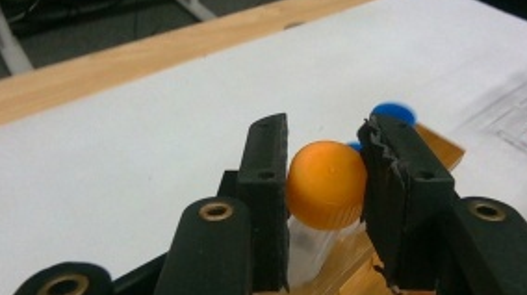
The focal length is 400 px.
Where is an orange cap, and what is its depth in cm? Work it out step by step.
Pixel: (325, 177)
Opposite edges: (326, 141), (326, 229)
Size in the image = 229 − 141 = 88 px
True size ≈ 1.9 cm
Depth = focal length × true size ÷ size in the image = 400 × 1.9 ÷ 88 = 8.6 cm
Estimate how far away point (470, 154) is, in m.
0.324
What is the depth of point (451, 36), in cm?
48.3
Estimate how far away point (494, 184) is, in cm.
30.1
